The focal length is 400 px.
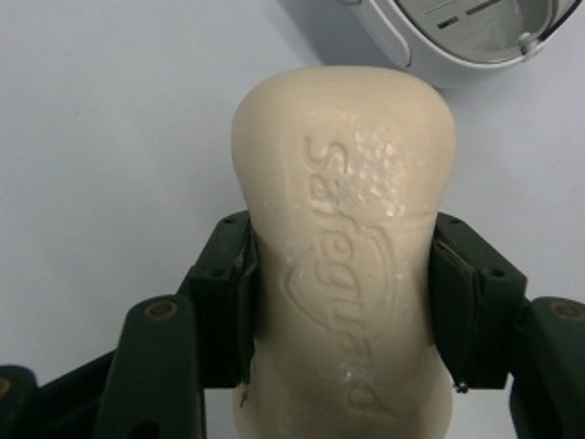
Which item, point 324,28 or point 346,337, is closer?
point 346,337

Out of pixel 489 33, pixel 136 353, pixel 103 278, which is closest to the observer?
pixel 136 353

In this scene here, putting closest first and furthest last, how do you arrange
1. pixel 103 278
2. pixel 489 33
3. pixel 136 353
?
pixel 136 353 → pixel 489 33 → pixel 103 278

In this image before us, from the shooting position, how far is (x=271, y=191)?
6.9 centimetres

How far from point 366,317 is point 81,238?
0.160m

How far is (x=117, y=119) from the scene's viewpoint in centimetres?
19.2

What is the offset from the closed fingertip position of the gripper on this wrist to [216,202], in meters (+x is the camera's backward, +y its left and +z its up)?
(-0.077, 0.048, 0.015)

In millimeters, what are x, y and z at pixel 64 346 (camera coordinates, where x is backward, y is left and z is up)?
(-178, 101, -56)

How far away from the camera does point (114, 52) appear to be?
195mm

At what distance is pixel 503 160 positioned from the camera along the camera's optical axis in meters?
0.197

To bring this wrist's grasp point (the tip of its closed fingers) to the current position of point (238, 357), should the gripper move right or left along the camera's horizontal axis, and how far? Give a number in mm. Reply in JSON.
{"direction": "left", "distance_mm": 21}

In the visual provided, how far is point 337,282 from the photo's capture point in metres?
0.068

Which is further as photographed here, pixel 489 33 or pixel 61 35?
pixel 61 35

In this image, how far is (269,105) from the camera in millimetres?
69

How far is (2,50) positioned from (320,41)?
0.153 m

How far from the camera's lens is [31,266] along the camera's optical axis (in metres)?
0.182

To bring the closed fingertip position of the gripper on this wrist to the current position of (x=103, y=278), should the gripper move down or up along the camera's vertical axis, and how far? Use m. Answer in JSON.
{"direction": "down", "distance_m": 0.021}

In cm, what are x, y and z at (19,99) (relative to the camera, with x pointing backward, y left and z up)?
(-19.1, 12.9, 5.7)

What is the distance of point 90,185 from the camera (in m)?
0.188

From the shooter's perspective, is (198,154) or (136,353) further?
(198,154)

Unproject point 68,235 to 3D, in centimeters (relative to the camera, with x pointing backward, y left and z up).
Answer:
(-18.5, 10.3, -0.7)

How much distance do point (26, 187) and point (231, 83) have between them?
0.107m

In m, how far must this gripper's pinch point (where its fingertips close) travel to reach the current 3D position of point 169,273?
0.102

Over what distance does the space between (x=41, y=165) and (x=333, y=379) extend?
180 millimetres

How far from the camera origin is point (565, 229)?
19.4cm

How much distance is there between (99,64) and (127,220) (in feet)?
0.254
